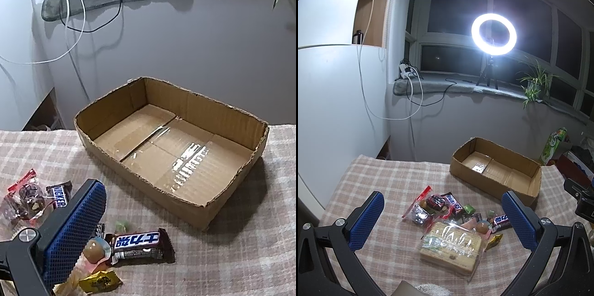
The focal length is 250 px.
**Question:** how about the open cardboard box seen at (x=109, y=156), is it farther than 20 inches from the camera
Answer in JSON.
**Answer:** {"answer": false}

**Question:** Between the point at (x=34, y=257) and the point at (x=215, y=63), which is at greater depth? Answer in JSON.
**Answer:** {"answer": "point at (x=215, y=63)"}

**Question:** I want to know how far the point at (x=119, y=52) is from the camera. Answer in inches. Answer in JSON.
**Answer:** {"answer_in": 29.7}

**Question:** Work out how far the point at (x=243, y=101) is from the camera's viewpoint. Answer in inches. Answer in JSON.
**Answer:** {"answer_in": 31.5}

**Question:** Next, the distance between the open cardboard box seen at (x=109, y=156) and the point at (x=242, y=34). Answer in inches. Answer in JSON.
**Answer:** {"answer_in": 22.4}

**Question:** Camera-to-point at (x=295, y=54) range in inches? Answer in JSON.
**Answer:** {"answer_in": 25.4}

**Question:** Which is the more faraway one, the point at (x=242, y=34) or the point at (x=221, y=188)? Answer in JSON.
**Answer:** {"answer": "point at (x=242, y=34)"}

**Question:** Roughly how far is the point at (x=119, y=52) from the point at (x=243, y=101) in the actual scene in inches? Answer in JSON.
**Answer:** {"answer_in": 17.7}

